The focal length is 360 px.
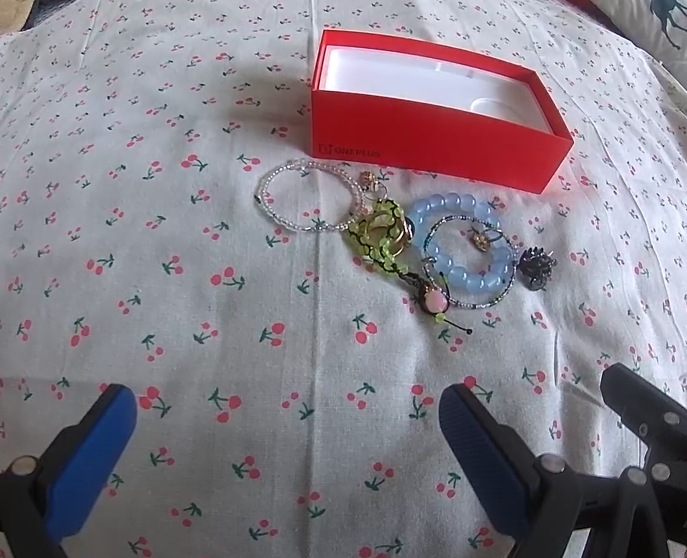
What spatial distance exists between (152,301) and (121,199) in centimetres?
8.0

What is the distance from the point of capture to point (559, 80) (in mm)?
342

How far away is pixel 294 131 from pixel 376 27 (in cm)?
20.7

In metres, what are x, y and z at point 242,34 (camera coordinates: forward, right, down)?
(0.307, -0.095, -0.258)

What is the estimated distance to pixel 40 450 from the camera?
124mm

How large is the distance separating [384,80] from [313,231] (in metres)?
0.128

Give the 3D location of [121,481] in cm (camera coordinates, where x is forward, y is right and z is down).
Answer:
(12.5, -9.9, 9.5)

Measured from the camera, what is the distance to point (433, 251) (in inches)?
8.09

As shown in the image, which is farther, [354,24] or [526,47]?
[526,47]

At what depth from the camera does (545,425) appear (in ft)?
0.511

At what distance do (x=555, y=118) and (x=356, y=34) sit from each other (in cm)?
16.0

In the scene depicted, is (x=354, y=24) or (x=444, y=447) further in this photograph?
(x=354, y=24)

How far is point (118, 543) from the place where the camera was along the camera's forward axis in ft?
0.359

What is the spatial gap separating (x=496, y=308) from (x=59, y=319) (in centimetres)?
25.1

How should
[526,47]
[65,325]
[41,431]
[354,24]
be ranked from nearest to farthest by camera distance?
[41,431] < [65,325] < [354,24] < [526,47]

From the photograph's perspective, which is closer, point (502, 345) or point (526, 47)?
point (502, 345)

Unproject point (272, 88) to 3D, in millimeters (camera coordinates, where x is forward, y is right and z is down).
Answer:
(259, -52, -154)

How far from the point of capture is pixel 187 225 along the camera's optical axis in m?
0.194

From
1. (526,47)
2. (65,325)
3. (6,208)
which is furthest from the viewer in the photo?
(526,47)

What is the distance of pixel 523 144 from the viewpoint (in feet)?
0.674

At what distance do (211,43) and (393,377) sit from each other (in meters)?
0.344

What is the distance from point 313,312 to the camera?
18.0 centimetres

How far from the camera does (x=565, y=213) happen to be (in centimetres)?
22.9
